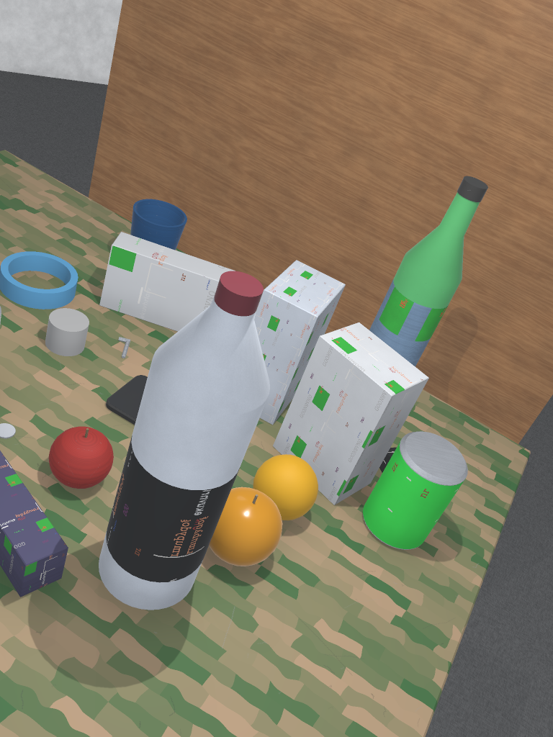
> From where this photo was taken, how far away is the surface at 369,49? No need to be exact. Don't use digits.
forty-five inches
> From where this photo was taken, how far away is the box at 349,409? No need to be exact. Don't use digits.
thirty inches
> From where this photo was taken, how far away is the bottle at 428,278? No need to be exact. Don't use digits.
thirty-five inches
